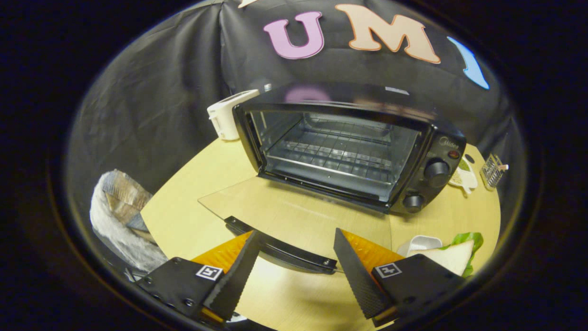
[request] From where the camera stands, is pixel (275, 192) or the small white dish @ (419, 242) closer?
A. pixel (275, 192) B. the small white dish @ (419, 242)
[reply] B
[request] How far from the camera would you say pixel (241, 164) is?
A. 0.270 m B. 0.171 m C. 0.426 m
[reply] C
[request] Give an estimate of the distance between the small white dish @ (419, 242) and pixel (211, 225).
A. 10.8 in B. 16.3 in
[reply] B
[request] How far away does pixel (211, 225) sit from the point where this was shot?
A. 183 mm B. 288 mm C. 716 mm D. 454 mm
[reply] B
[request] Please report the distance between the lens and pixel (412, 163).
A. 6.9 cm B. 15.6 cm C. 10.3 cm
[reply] B
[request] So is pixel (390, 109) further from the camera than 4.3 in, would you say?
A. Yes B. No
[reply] A
